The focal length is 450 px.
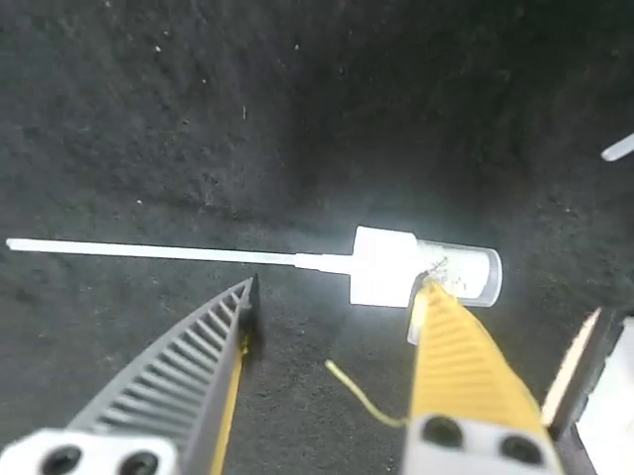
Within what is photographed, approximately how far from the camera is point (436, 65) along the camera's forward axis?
121 millimetres

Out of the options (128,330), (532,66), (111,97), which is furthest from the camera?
(128,330)

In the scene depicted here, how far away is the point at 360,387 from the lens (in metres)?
0.170

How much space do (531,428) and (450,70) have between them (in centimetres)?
8.8

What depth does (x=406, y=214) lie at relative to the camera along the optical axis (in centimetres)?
13.9

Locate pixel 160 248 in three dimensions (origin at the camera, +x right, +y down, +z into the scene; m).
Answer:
(-0.052, 0.006, 0.164)

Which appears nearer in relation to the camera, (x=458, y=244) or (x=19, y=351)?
(x=458, y=244)

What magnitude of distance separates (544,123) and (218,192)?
9.8cm

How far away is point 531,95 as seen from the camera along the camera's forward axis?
119mm

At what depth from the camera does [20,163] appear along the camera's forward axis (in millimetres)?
161

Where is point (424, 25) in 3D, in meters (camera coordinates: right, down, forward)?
(0.031, -0.054, 0.118)

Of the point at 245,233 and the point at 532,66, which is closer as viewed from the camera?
the point at 532,66

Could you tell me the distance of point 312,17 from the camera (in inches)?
4.79

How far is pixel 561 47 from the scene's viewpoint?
11.3 cm

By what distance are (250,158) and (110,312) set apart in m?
0.091

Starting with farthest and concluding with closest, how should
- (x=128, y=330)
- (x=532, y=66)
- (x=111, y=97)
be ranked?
(x=128, y=330) → (x=111, y=97) → (x=532, y=66)

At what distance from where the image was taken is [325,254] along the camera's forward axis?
151mm

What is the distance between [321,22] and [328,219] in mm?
58

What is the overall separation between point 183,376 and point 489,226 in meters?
0.096

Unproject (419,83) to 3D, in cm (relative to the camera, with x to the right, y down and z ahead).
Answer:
(3.1, -4.1, 12.4)

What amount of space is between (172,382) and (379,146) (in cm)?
8.5

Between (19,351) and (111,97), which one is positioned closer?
(111,97)

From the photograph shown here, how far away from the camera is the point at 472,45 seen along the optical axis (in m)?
0.117
